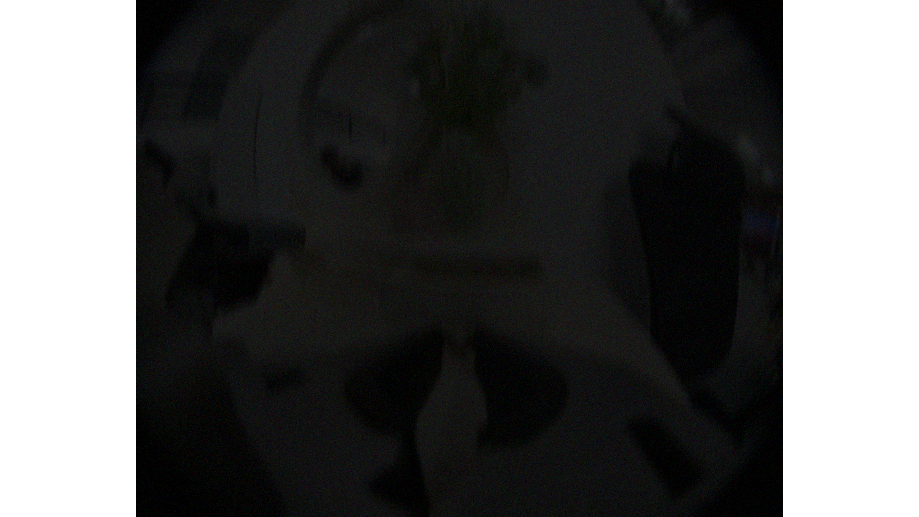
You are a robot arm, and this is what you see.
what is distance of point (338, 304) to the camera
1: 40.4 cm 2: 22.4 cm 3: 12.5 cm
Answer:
2
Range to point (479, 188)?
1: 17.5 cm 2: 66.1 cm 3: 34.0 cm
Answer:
1
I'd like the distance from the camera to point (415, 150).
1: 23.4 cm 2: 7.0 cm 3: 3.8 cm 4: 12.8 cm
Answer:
1
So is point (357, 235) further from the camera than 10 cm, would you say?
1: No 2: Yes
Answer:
2
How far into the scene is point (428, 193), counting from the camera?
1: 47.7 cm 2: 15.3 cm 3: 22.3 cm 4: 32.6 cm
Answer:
3
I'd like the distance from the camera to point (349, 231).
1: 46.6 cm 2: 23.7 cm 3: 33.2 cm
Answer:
3
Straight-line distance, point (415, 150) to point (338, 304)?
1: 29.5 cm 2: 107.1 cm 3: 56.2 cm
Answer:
1
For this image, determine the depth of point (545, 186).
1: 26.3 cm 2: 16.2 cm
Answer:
1
